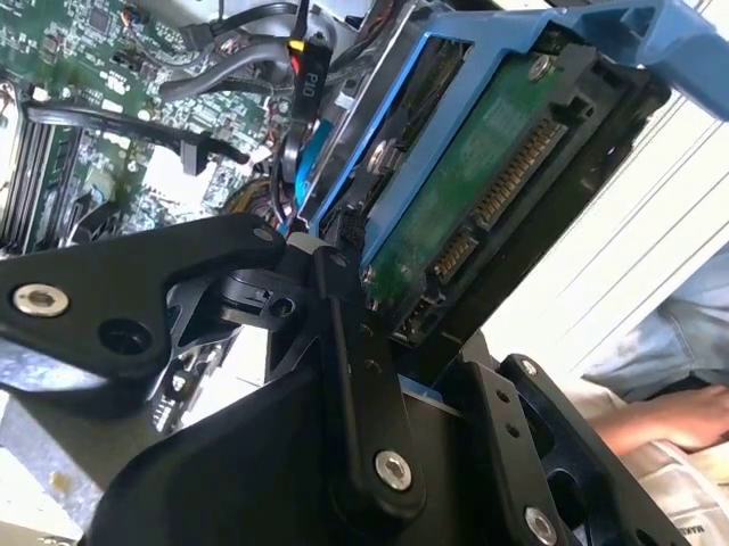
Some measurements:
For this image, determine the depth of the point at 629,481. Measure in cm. Roughly 9.1 centimeters.
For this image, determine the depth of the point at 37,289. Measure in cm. Roughly 6.4 centimeters.
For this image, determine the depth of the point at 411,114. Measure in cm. Roughly 15.1 centimeters.
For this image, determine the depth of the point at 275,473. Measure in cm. Roughly 6.3 centimeters.
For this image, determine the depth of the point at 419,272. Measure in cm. Roughly 10.8 centimeters.
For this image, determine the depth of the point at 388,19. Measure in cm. Roughly 23.6 centimeters.
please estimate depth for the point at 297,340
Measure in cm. Its depth is about 10.0 centimeters.
